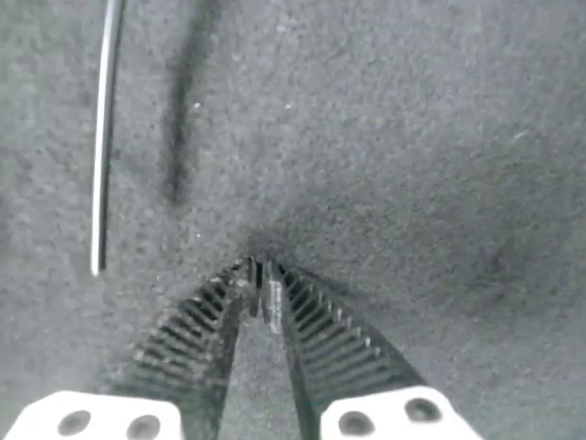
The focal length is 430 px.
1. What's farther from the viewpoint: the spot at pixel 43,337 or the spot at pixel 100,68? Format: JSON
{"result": "spot at pixel 43,337"}
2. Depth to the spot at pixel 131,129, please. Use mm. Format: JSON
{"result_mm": 107}
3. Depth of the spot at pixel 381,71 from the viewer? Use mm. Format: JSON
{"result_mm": 99}
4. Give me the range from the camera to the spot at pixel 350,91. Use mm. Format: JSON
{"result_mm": 101}
